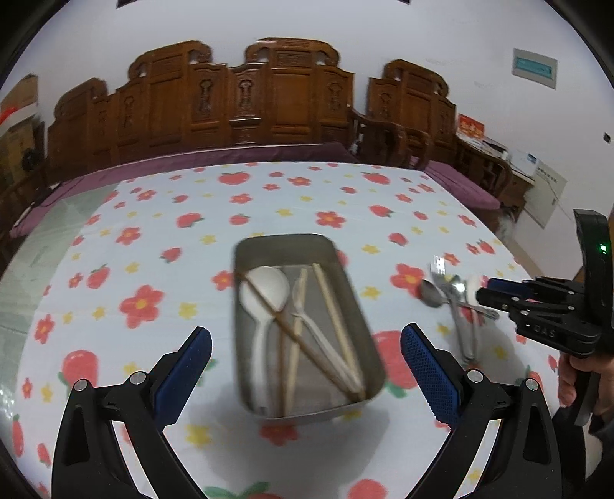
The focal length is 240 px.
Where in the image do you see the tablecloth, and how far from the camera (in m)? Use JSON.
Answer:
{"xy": [152, 237], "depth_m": 0.352}

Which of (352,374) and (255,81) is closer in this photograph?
(352,374)

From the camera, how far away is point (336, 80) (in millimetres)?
1029

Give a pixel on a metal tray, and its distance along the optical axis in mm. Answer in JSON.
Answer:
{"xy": [246, 247], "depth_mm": 283}

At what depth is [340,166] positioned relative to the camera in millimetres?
659

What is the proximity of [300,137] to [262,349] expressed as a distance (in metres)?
1.202

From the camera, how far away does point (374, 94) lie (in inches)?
43.36

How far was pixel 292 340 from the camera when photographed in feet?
0.800

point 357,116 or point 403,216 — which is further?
point 357,116

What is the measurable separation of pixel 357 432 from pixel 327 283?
189mm

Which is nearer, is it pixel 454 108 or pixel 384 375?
pixel 384 375

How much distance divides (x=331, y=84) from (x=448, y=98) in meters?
0.871

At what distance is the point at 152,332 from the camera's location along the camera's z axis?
0.748ft

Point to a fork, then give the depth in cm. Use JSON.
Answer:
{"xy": [438, 275], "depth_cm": 34.3}

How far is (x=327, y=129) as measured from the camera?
116.3cm

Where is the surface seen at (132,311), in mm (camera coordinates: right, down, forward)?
(-228, 65, 243)

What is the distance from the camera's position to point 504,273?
0.365m

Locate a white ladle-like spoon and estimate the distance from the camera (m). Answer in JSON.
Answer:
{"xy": [264, 288], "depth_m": 0.267}

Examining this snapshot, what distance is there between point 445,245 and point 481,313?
166 mm

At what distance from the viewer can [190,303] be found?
26.7 centimetres

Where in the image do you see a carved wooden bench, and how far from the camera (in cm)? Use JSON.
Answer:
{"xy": [269, 99], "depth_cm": 103.3}

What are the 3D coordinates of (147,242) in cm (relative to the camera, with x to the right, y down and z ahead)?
(-27.6, -3.3, 34.3)
